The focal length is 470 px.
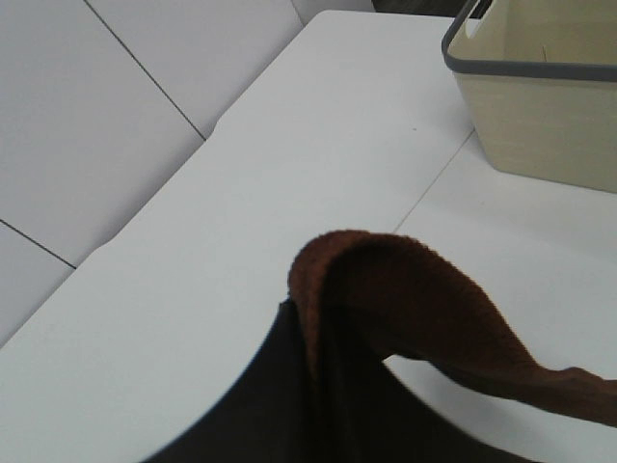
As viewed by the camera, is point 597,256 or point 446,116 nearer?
point 597,256

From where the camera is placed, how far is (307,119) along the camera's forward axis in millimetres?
986

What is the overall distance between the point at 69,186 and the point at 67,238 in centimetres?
11.6

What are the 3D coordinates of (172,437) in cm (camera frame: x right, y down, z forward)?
(-19.1, 32.2, 68.1)

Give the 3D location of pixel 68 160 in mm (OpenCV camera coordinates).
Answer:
(-482, -101, 973)

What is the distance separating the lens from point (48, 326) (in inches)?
38.30

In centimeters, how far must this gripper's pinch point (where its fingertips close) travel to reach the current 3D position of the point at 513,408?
47.5

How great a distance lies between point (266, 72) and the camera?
1.18 m

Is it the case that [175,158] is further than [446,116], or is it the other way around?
[175,158]

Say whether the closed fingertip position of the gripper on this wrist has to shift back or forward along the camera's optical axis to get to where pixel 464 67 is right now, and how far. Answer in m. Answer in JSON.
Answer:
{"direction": "forward", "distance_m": 0.423}

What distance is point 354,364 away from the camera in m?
0.09

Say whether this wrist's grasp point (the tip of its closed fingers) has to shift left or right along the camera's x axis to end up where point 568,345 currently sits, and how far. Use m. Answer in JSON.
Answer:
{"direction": "right", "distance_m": 0.281}

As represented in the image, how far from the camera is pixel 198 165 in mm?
1074

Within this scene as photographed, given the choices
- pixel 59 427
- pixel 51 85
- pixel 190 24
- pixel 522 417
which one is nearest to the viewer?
pixel 522 417

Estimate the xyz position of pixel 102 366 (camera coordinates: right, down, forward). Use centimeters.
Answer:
(-35.3, 27.0, 83.2)

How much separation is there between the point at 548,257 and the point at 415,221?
0.19 m

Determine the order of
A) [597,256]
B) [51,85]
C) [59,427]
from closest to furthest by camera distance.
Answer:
1. [597,256]
2. [59,427]
3. [51,85]

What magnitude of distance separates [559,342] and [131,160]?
89.1cm

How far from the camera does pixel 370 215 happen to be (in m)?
0.75

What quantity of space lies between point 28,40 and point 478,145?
2.607 ft

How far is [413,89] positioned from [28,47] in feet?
2.29

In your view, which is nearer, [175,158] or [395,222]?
[395,222]

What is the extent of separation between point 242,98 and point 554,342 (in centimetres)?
87.0

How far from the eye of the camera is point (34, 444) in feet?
2.61

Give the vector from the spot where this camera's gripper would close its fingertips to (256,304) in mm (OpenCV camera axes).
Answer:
(-79, 117, 633)

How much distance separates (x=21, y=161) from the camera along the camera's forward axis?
0.92m

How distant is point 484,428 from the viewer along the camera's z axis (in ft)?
1.66
